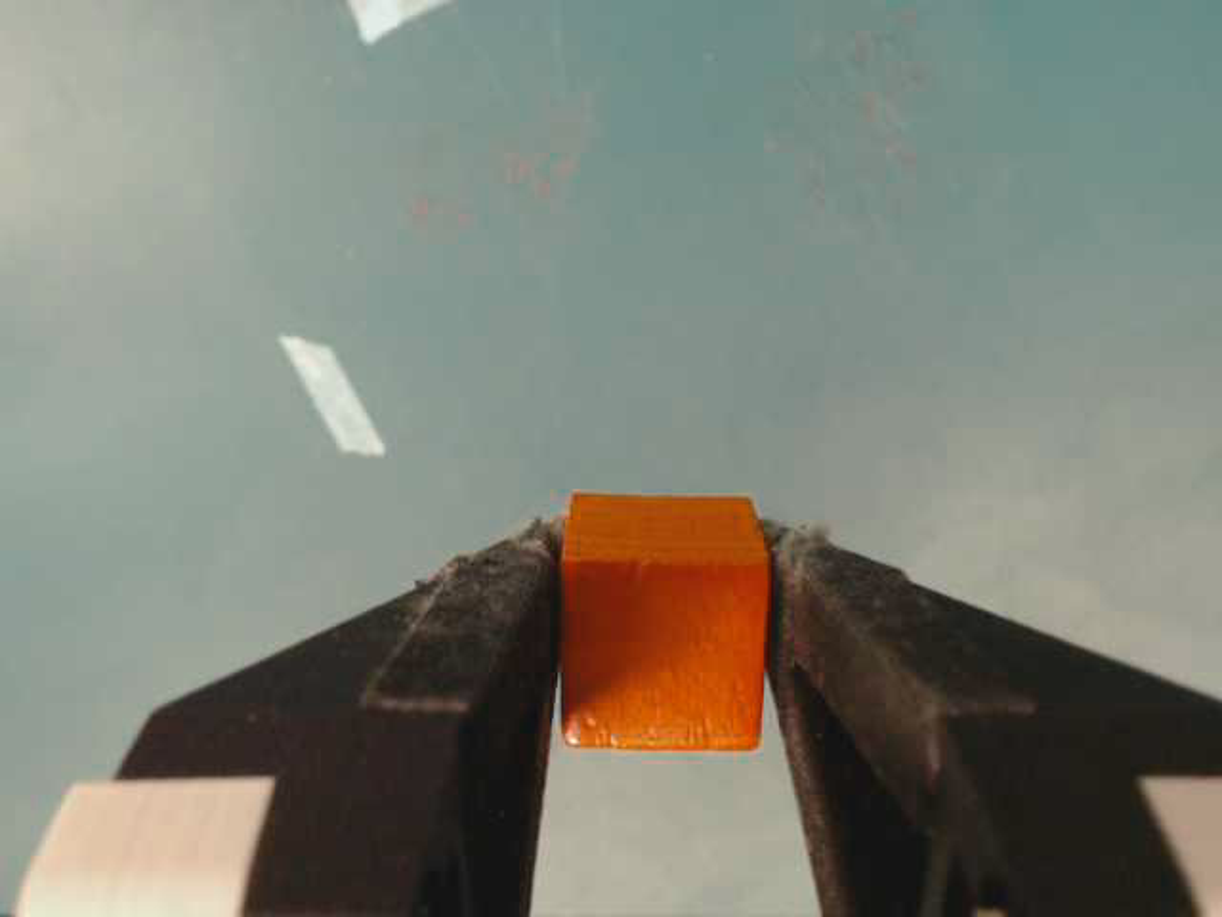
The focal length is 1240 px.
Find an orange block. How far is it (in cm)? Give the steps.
Position in the image: (663, 640)
Endpoints: (666, 497), (666, 751)
Apparent span = 751 - 497 = 254 px
Actual span ~ 2.8 cm
Distance = focal length * actual span / apparent span = 1240 * 2.8 / 254 = 13.7 cm
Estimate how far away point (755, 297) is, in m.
0.306
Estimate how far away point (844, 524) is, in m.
0.324
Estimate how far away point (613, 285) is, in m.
0.305
